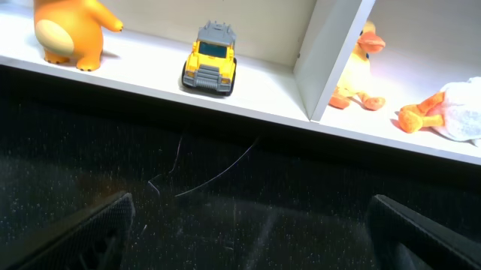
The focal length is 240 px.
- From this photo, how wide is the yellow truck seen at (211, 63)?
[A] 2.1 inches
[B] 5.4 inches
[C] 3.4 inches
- [A] 2.1 inches
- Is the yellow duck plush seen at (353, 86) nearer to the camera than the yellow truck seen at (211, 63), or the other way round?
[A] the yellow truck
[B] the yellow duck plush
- [A] the yellow truck
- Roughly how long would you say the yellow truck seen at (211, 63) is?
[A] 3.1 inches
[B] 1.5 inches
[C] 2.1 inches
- [A] 3.1 inches
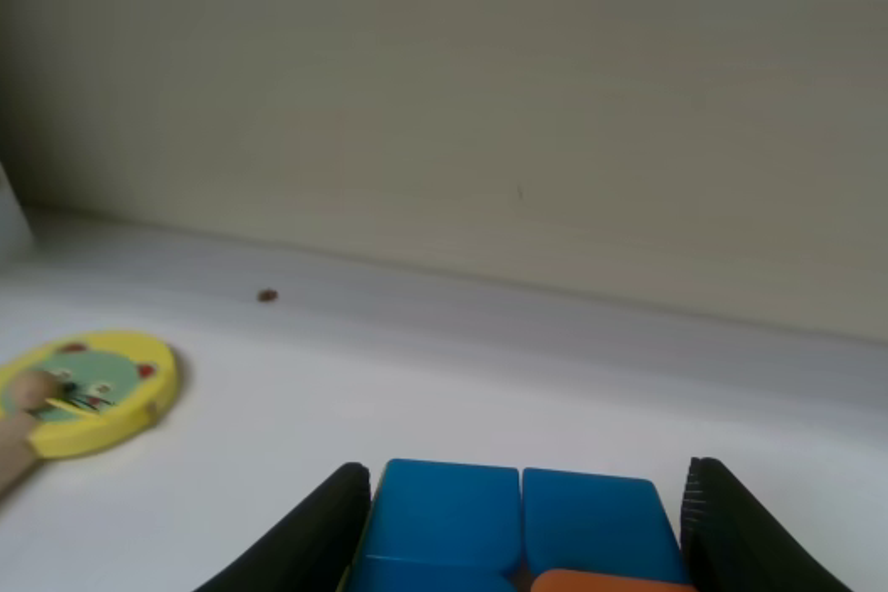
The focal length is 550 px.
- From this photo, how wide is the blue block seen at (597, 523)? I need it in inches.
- 0.9 inches
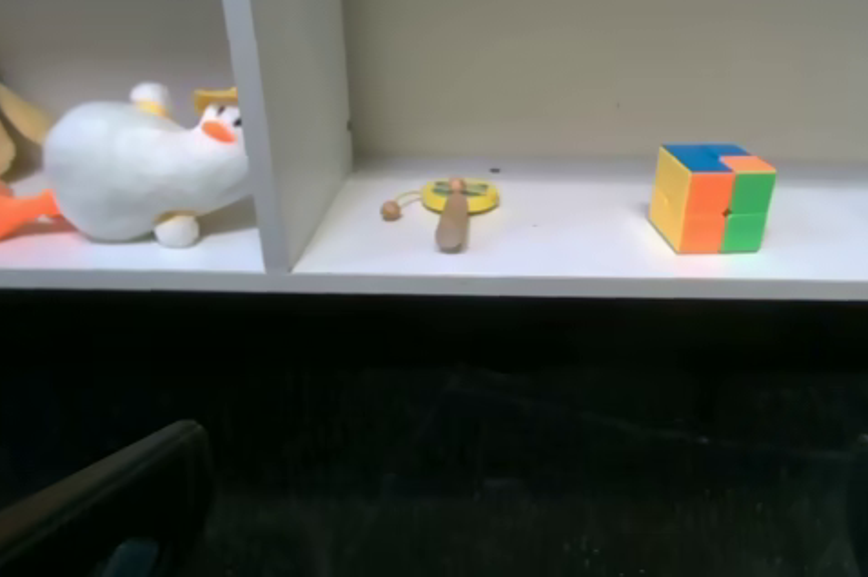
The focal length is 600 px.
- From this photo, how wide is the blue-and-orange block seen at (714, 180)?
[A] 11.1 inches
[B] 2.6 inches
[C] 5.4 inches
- [B] 2.6 inches
